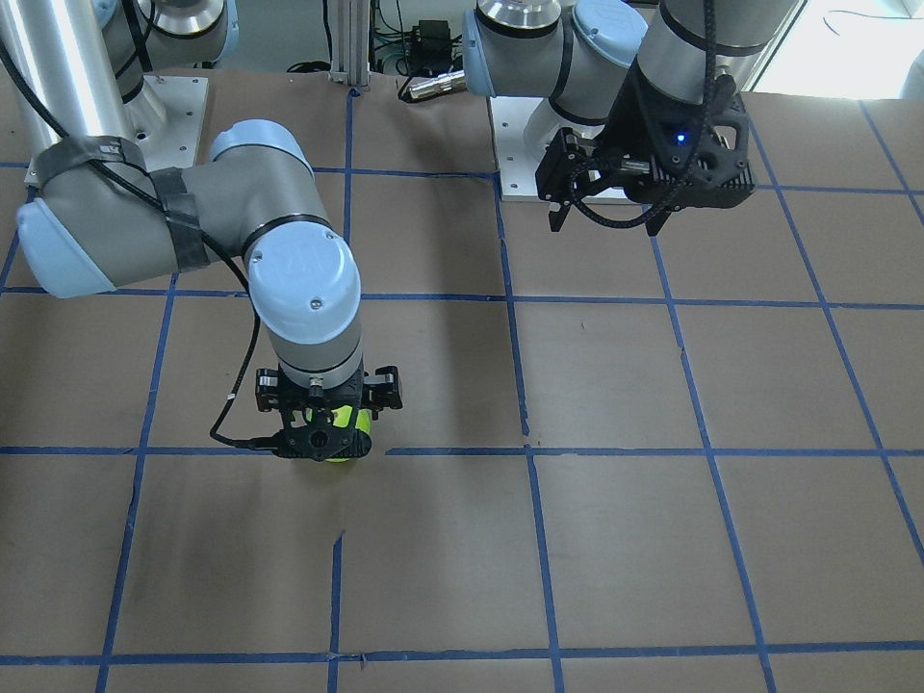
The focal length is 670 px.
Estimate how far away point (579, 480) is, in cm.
84.7
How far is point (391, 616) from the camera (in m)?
0.757
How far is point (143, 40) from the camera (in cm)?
92.2
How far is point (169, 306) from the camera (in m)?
0.948
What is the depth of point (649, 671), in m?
0.741
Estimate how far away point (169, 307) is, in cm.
94.8
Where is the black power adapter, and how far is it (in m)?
(434, 35), 2.218 m
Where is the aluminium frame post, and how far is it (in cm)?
(351, 18), 108.7 cm
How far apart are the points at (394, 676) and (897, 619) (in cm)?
59.2
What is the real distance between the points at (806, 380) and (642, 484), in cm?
30.5
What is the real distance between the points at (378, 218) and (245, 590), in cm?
57.4
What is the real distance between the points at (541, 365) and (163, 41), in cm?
68.9
